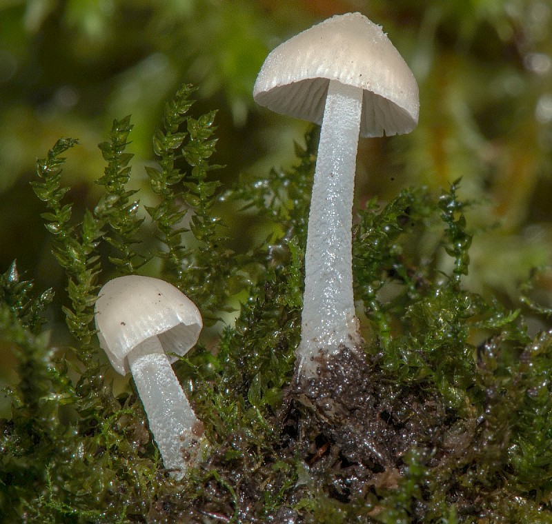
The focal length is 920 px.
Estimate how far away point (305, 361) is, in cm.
8.1
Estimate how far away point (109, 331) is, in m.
0.076
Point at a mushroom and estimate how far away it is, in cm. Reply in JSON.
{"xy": [344, 109], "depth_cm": 8.4}
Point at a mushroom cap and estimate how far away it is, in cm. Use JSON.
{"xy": [343, 65], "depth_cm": 7.7}
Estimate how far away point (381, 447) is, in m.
0.076
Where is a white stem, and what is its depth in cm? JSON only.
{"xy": [332, 234], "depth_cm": 8.3}
